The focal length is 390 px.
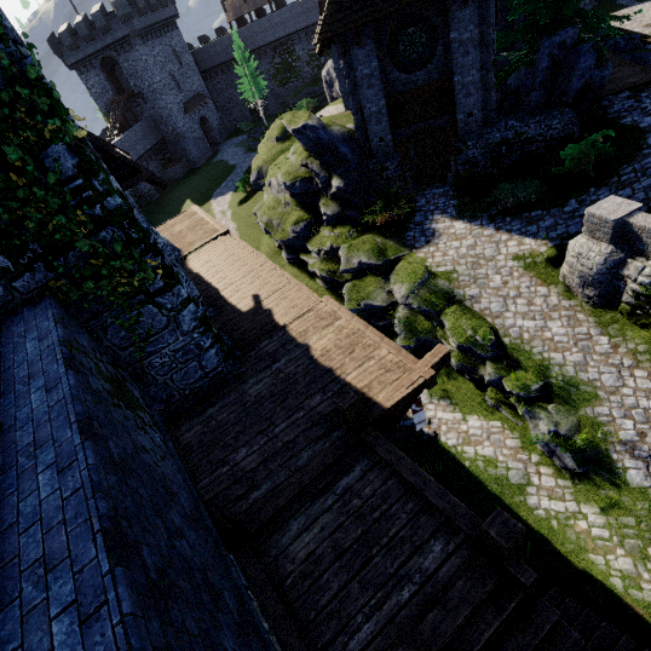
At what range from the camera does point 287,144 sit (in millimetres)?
25925

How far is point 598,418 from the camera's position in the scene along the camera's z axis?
1152 centimetres

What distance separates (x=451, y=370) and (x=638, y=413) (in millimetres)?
5443

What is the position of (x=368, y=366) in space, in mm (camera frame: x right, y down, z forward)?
(926, 903, 8562)

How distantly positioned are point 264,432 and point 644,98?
65.0 feet

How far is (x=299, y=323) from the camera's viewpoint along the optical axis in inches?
409

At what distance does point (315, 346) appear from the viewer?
9527mm

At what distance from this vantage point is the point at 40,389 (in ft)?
15.0

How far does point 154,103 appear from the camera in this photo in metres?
46.0

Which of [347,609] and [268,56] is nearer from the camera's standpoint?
[347,609]

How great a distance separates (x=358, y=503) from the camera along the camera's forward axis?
6.49m

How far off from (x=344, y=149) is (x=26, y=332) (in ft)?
55.3

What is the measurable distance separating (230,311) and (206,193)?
32.2m

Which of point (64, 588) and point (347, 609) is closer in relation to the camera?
point (64, 588)

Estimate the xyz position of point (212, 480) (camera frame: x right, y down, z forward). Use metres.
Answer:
(-2.29, 3.15, 7.59)

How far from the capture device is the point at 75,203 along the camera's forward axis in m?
6.49

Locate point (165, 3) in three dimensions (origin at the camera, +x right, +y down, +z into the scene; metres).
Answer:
(-18.69, -37.34, 45.20)

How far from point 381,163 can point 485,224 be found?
19.5ft

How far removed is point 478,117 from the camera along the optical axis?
17417mm

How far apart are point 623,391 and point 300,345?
9633mm

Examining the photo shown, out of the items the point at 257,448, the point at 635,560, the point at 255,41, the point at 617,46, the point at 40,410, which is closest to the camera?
the point at 40,410

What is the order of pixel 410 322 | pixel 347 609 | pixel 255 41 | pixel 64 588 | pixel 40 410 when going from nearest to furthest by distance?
pixel 64 588 < pixel 40 410 < pixel 347 609 < pixel 410 322 < pixel 255 41

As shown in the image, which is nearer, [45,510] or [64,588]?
[64,588]
